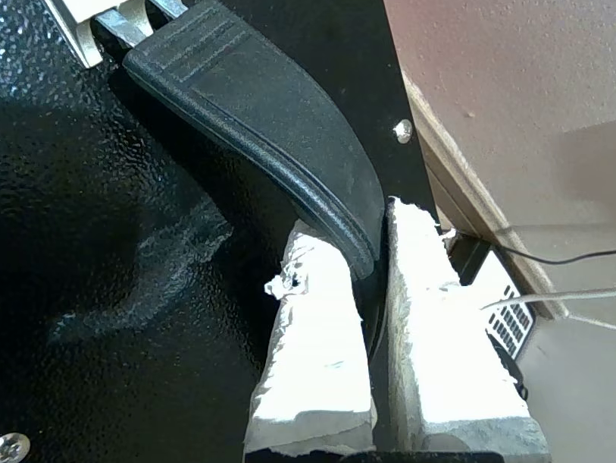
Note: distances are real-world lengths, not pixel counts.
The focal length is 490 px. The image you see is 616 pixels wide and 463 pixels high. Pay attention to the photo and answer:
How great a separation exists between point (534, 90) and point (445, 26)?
3.55 inches

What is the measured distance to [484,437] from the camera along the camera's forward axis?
7.0 centimetres

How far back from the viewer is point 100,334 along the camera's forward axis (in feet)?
0.438

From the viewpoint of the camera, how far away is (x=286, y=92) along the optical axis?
115 mm

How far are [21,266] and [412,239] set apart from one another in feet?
0.301

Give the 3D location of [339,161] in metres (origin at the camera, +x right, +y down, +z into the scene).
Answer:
(0.007, -0.016, 0.114)

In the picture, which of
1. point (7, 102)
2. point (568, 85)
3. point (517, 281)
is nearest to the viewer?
point (7, 102)

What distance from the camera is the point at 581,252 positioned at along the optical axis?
537mm

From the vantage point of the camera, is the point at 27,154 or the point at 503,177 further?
the point at 503,177

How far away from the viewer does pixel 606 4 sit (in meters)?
0.316

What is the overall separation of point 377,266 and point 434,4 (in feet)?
1.112

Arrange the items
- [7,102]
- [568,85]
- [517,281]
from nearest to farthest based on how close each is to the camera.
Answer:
[7,102], [568,85], [517,281]

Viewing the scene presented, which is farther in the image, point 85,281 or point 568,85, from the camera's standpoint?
point 568,85

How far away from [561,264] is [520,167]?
17.1 cm

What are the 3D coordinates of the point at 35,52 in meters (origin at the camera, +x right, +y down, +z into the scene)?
(-0.060, -0.039, 0.110)

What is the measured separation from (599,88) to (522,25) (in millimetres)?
78

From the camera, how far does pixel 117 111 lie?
121 millimetres

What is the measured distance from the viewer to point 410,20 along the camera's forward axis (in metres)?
0.413

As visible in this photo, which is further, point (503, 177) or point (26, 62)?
point (503, 177)

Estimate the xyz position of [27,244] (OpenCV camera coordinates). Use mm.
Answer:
(-65, 3, 115)

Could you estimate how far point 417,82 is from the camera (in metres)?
0.465

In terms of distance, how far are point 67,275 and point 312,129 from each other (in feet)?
0.234

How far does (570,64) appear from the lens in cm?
36.3
